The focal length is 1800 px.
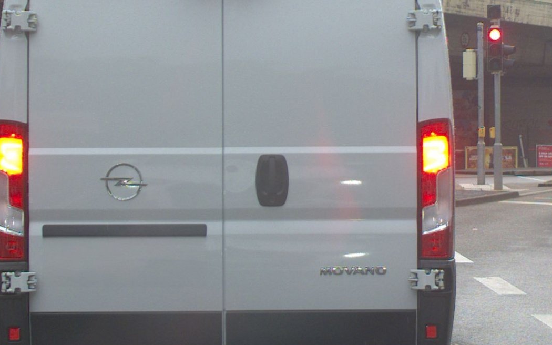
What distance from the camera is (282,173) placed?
7.69 m

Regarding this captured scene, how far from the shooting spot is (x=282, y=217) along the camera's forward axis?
25.4ft

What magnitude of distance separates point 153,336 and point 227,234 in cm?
54

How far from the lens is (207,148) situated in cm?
773

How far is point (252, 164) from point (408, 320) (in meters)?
0.94

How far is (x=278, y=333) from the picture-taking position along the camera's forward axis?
773 centimetres

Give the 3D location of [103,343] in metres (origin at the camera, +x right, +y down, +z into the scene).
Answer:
(-0.73, 0.72, 7.71)

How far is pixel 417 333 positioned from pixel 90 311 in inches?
55.0

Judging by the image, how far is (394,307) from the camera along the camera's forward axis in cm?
774

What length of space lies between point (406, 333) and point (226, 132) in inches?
45.2

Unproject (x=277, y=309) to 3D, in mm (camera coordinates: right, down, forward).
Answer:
(9, 587, 7783)

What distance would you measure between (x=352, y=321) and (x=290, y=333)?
269 millimetres

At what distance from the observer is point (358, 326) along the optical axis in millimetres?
7675

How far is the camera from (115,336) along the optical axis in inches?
304

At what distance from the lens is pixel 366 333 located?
7.72 metres

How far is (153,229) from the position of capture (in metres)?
7.71

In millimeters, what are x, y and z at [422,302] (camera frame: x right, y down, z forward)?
(628, 552, 7723)
